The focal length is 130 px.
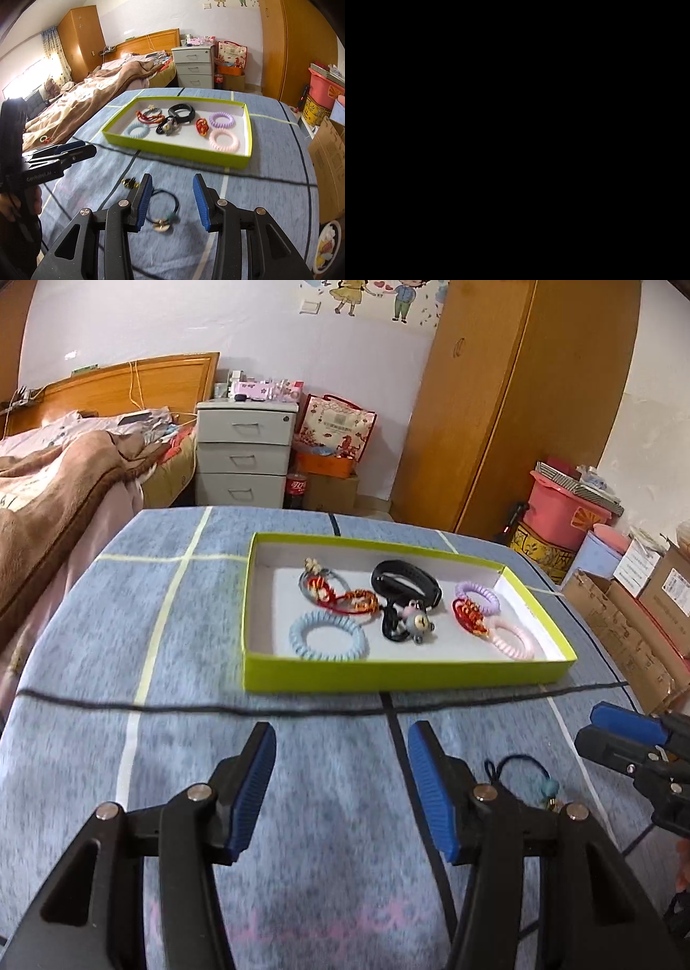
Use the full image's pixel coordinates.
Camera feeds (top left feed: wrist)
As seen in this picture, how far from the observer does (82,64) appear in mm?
1570

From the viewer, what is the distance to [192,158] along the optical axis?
0.196 metres

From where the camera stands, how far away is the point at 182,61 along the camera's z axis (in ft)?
3.790

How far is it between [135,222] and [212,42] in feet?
5.470

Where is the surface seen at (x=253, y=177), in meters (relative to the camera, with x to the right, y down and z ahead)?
(0.119, 0.047, 0.162)

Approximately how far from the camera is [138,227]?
0.064 meters

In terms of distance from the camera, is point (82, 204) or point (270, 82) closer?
point (82, 204)

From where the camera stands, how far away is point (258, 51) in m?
1.045

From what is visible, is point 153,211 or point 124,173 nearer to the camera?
point 153,211

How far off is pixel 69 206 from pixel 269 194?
32.4 centimetres

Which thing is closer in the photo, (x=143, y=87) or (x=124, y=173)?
(x=124, y=173)

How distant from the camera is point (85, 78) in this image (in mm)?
1488

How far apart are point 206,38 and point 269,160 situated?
1586mm

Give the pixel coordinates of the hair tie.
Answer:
(164, 212)

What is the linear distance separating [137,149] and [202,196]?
0.181 metres

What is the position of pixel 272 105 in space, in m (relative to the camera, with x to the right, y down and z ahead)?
(0.279, -0.108, 0.276)

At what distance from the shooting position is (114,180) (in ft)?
0.662

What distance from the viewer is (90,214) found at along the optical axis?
0.203 feet
